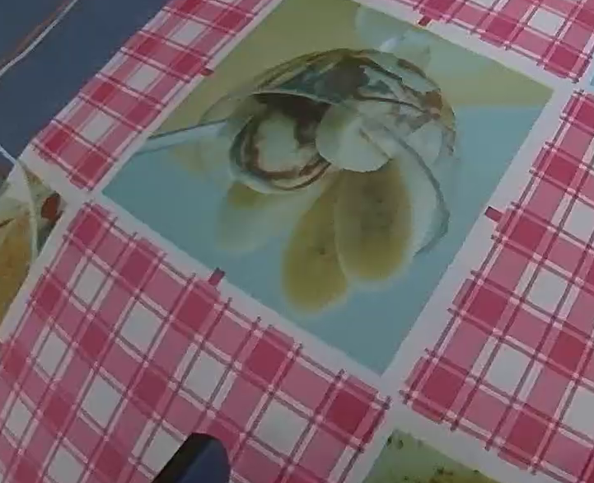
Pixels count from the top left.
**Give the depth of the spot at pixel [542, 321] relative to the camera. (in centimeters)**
12.7 centimeters

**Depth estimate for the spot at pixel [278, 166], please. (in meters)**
0.161 meters

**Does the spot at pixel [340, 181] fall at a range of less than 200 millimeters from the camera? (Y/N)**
Y

